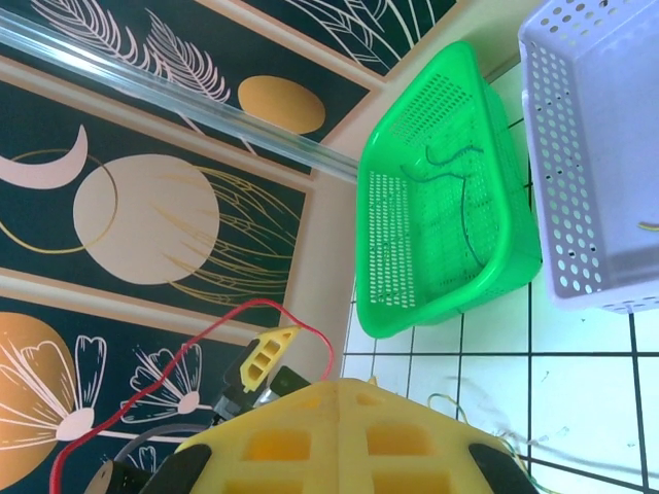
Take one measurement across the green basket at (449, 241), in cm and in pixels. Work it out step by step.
Physical size ≈ 24.7 cm
Opposite edges: (357, 208), (517, 162)
Size in pixels = √((517 - 357)² + (208 - 162)²) = 166 px
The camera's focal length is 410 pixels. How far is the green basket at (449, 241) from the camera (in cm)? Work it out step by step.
Distance = focal length × physical size / size in pixels = 410 × 24.7 / 166 = 61.0 cm
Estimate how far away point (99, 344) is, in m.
0.674
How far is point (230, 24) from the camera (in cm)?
63.2
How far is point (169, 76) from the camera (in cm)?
77.0
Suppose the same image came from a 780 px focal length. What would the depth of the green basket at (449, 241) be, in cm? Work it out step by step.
Distance = focal length × physical size / size in pixels = 780 × 24.7 / 166 = 116.1 cm
